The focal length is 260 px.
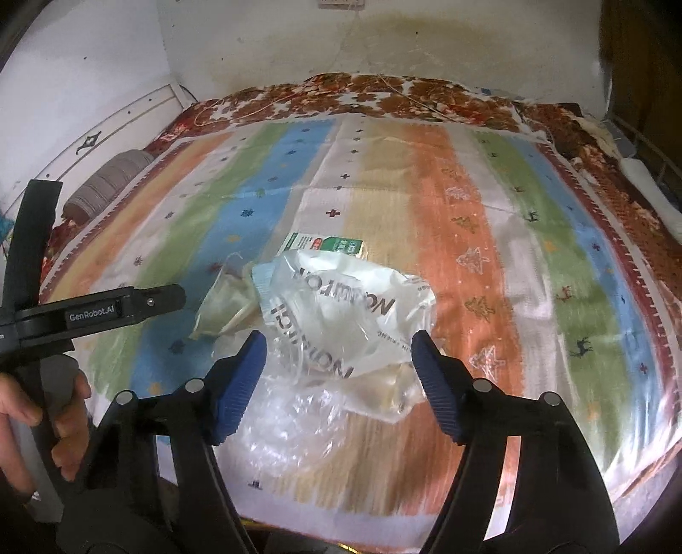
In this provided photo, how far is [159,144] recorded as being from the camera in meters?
0.83

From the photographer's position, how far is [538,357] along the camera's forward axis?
0.673 ft

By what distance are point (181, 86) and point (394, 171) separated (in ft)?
4.52

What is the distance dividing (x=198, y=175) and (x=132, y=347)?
448mm

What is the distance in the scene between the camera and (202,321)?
25.0 centimetres

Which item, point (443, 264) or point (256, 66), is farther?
point (256, 66)

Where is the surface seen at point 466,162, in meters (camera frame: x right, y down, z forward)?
(0.269, -0.225, 0.471)

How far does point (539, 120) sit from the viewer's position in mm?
621

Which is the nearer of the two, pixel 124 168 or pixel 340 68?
pixel 124 168

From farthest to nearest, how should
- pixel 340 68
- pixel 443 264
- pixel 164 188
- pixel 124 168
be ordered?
pixel 340 68 > pixel 124 168 > pixel 164 188 > pixel 443 264

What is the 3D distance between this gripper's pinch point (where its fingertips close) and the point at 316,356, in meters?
0.07

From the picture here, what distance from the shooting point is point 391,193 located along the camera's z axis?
395 millimetres

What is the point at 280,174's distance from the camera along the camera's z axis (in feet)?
1.57

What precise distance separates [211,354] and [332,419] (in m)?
0.16

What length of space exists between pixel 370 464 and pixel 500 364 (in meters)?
0.15

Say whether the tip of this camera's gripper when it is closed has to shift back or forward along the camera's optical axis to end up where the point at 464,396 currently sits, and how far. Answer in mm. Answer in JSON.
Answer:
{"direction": "back", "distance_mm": 61}

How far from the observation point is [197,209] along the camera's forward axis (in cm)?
43.6

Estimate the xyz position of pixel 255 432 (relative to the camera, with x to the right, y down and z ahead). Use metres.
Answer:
(-0.071, 0.139, 0.184)

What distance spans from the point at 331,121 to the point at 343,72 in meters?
0.45

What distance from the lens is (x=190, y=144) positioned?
2.453 feet

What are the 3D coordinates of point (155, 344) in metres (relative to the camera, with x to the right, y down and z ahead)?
(-0.225, 0.092, 0.256)

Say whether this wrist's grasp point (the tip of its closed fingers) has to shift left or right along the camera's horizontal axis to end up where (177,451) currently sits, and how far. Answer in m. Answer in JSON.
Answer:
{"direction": "left", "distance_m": 0.042}

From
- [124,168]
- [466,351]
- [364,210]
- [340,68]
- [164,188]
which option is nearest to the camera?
[466,351]

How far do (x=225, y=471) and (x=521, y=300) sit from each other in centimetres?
35.8

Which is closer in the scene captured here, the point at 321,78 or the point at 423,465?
the point at 423,465

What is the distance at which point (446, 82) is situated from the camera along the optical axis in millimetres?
764

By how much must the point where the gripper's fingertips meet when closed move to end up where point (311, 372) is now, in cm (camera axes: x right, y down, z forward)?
(-1.9, 3.4, 4.0)
